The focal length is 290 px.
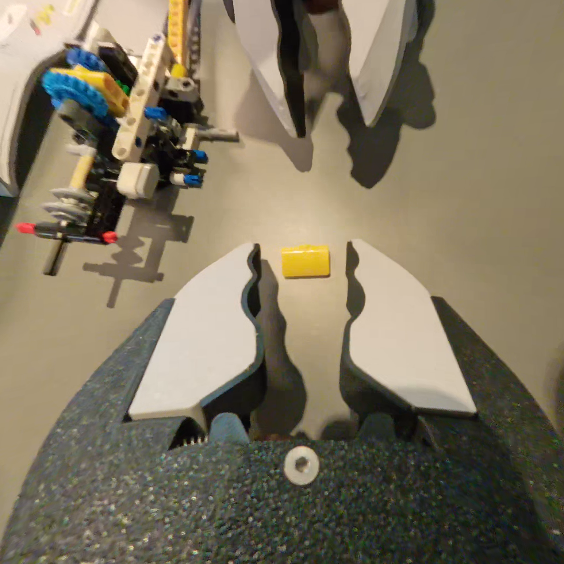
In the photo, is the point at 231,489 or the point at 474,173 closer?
the point at 231,489

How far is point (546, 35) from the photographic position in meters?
0.158

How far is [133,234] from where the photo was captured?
17.2 centimetres

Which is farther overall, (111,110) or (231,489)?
(111,110)

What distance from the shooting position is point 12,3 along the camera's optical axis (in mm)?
220

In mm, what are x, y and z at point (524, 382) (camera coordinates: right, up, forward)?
(110, -45, 128)

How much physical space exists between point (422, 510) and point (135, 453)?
0.051 metres

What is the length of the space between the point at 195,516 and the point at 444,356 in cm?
6.1

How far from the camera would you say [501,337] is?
0.133 meters

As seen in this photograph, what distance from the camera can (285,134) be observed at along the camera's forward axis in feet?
0.561

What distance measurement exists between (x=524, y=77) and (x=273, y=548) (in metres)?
0.242

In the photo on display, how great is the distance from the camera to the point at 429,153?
0.155 m

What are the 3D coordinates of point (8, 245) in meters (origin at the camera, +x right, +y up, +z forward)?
(-0.156, 0.022, 0.181)

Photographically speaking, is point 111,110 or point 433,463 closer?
point 433,463

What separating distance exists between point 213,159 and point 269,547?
0.176 metres

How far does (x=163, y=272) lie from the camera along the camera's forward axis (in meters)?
0.165

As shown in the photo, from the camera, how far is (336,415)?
0.138m

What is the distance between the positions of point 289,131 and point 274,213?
43 millimetres

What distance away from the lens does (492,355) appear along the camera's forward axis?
0.071 m

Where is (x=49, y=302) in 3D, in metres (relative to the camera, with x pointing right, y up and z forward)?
(-0.124, -0.010, 0.170)

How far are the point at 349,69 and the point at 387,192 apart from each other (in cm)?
6.5
